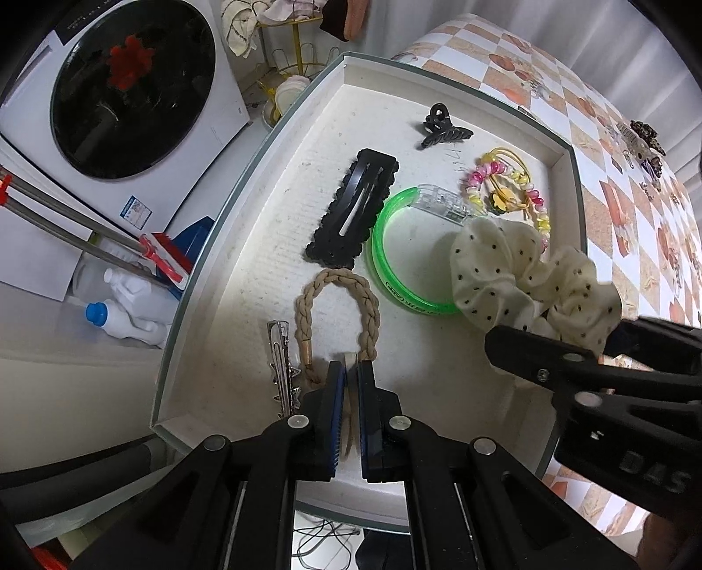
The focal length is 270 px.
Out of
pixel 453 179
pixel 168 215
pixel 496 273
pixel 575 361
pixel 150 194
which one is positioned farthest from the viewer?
pixel 168 215

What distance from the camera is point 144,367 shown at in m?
0.51

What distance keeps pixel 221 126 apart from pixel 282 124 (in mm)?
846

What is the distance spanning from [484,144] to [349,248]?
150 mm

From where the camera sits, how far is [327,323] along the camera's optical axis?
145 mm

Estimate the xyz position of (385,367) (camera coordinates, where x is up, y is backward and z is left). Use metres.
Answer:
(-0.037, -0.142, -0.017)

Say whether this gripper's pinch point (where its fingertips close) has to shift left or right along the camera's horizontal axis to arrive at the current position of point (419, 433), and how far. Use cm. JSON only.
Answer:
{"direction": "right", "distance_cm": 2.0}

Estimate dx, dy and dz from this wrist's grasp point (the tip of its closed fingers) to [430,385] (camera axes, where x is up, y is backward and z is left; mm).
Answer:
(-13, -11, -43)

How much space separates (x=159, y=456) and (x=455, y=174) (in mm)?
973

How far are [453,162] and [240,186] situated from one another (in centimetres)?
14.5

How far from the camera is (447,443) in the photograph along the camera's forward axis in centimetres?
7.3

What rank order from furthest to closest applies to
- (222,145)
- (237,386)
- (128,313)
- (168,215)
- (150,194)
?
(222,145)
(168,215)
(150,194)
(128,313)
(237,386)

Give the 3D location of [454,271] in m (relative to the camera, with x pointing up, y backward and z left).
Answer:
(0.014, -0.127, -0.050)

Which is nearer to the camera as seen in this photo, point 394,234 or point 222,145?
point 394,234

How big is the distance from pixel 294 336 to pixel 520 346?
11.2cm

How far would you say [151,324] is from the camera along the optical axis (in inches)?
24.44

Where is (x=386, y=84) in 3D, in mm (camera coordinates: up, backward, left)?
(184, -177, -28)

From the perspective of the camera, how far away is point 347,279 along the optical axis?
5.77 inches

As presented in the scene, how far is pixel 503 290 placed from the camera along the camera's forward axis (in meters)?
0.11

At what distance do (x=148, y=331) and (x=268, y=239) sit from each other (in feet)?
2.37

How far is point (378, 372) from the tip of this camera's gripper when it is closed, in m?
0.02

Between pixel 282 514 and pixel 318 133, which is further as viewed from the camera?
pixel 318 133

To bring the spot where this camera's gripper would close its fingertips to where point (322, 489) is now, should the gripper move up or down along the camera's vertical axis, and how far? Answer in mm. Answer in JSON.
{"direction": "down", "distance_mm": 68}

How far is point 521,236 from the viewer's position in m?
0.12

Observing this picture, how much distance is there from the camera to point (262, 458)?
2.46 inches

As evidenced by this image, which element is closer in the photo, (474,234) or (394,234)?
(474,234)

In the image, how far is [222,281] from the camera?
145 mm
